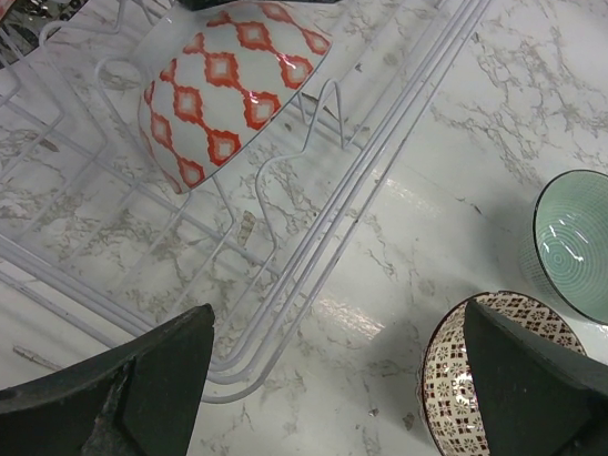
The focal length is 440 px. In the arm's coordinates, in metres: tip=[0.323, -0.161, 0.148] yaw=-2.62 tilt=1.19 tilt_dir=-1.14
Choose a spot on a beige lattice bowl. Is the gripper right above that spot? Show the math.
Beige lattice bowl: at (460, 416)
Going straight down, the gripper lands at: (293, 352)
Offset right in the image ≈ 0.110 m
Offset up in the image ≈ -0.041 m
Image right, in the arm's axes = (cos(yaw), sin(yaw)) = (cos(-2.62), sin(-2.62)) = (-0.867, -0.498)
Image up, in the arm's axes = (-sin(yaw), cos(yaw)) = (0.498, -0.867)
Move = offset right × image right + offset up × image up = 0.110 × (-0.867, -0.498) + (-0.041) × (0.498, -0.867) = (-0.116, -0.019) m
New position = tip + move = (0.323, -0.161) + (-0.116, -0.019) = (0.207, -0.180) m
Distance to move = √((-0.116)² + (-0.019)²) = 0.118 m
Lined up (within 0.02 m)? 0.118 ≥ 0.02, so no
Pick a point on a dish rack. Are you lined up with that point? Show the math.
Dish rack: at (78, 211)
Going straight down, the gripper lands at: (293, 352)
Offset right in the image ≈ -0.136 m
Offset up in the image ≈ 0.083 m
Image right, in the arm's axes = (cos(yaw), sin(yaw)) = (cos(-2.62), sin(-2.62)) = (-0.867, -0.498)
Image up, in the arm's axes = (-sin(yaw), cos(yaw)) = (0.498, -0.867)
Move = offset right × image right + offset up × image up = -0.136 × (-0.867, -0.498) + 0.083 × (0.498, -0.867) = (0.159, -0.004) m
New position = tip + move = (0.323, -0.161) + (0.159, -0.004) = (0.482, -0.165) m
Distance to move = √(0.159² + (-0.004)²) = 0.159 m
Lined up (within 0.02 m)? 0.159 ≥ 0.02, so no
